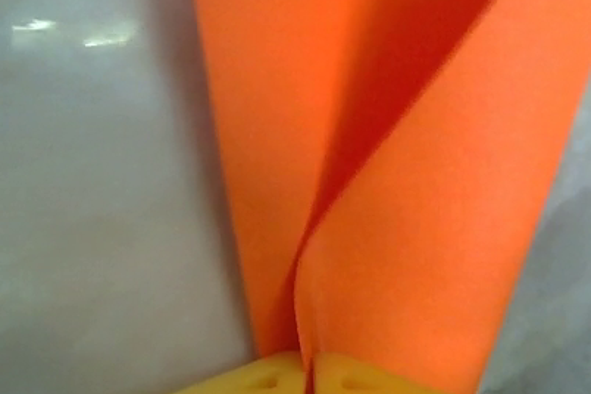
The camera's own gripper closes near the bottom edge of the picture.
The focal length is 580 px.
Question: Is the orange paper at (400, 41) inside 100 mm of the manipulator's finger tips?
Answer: Yes.

